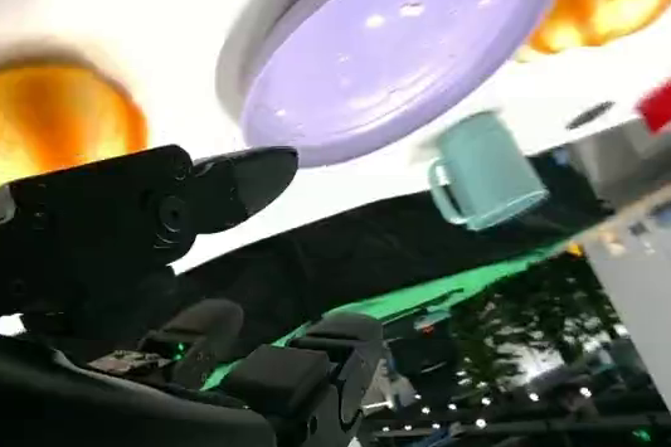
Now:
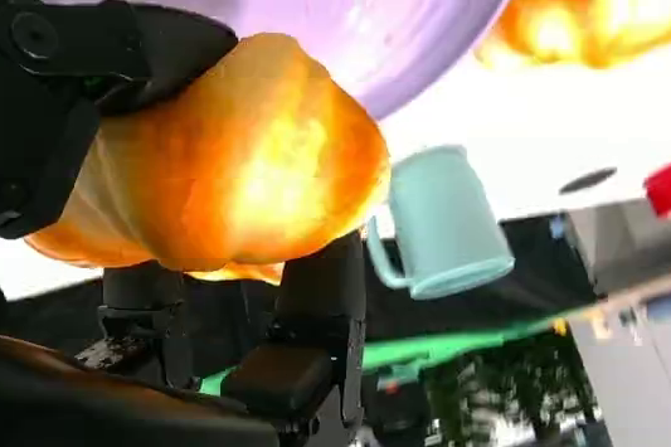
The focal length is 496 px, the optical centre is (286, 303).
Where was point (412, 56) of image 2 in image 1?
[468, 61]
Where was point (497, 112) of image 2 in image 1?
[519, 81]
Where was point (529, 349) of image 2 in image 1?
[546, 277]
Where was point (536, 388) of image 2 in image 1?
[557, 314]
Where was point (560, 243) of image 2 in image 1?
[566, 171]
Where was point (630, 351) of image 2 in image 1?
[643, 261]
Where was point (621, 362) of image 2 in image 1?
[636, 275]
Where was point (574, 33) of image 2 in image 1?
[578, 33]
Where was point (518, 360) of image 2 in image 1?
[536, 291]
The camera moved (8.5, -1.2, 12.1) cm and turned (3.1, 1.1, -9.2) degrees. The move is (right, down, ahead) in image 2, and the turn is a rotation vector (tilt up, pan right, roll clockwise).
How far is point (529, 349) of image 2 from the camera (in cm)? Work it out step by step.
Same point in image 1: (546, 277)
Lens distortion: small
With the camera's turn undone = (546, 277) rotated by (-3.1, -1.1, 9.2) degrees = (533, 345)
Shift in x = 533 − 529 = 4 px, too small to triangulate
Depth by eye ≈ 386.1 cm
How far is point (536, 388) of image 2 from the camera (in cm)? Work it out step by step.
Same point in image 1: (557, 314)
Lens distortion: small
With the camera's turn undone = (557, 314) rotated by (-3.1, -1.1, 9.2) degrees = (539, 383)
Shift in y = 383 − 388 = -5 px, too small to triangulate
Depth by eye ≈ 379.7 cm
